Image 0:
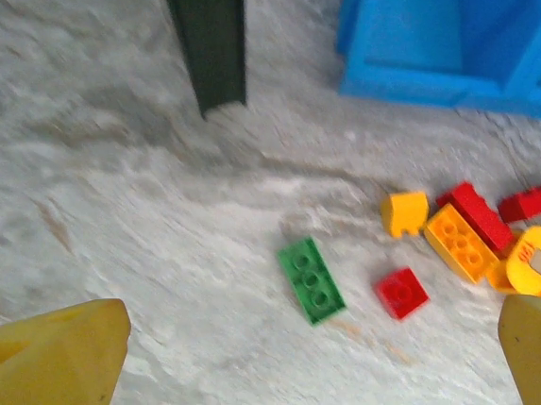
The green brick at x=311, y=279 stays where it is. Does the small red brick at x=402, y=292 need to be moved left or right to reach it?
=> left
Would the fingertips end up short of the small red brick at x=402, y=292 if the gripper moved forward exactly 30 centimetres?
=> No
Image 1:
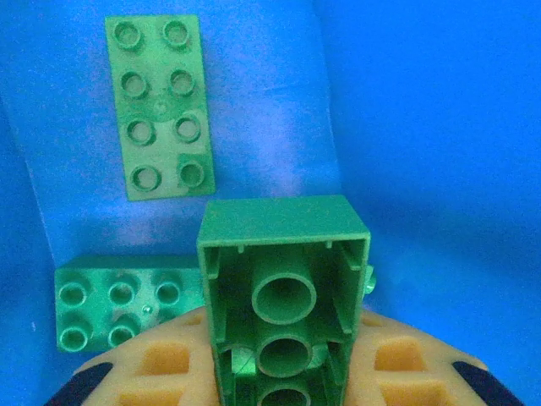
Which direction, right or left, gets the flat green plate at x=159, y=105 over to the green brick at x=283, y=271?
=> right
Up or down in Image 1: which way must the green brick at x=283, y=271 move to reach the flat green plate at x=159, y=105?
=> up
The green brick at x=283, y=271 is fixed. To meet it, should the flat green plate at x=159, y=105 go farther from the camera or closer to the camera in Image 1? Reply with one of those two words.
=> closer
